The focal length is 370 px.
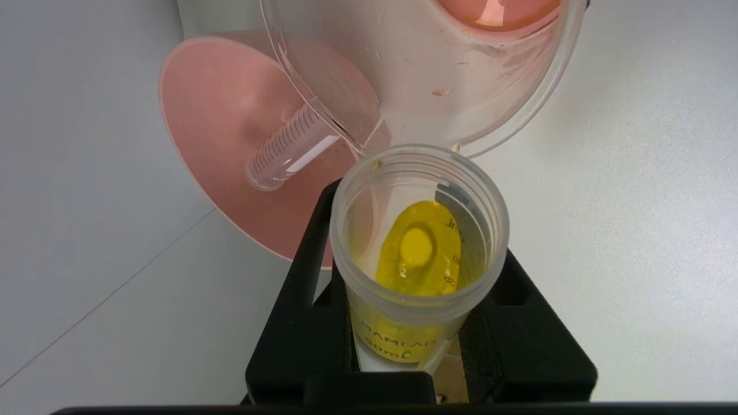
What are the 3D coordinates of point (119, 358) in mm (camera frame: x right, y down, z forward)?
(-254, 159, 381)

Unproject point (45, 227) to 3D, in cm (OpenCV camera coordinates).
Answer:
(-22.4, 1.6, 25.8)

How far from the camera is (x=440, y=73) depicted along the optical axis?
207mm

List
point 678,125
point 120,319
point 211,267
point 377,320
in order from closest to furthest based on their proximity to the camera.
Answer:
point 377,320, point 678,125, point 120,319, point 211,267

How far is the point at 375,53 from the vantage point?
8.67 inches

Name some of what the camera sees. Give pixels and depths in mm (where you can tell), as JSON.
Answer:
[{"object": "pink bowl", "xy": [230, 190], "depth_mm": 268}, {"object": "empty clear graduated tube", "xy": [287, 152]}, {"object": "beaker", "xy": [426, 75]}]

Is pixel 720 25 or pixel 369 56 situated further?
pixel 369 56

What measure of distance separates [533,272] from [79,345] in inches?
15.32

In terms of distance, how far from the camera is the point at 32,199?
243 mm

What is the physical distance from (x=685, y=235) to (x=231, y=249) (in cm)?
44.8

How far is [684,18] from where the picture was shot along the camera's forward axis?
141 mm

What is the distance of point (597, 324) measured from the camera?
261mm

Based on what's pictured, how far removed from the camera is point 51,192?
9.90 inches

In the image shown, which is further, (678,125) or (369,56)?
(369,56)

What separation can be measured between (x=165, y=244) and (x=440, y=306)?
366mm

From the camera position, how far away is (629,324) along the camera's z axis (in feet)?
0.809

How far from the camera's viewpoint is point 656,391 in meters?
0.271

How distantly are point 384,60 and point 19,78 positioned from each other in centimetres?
20.7
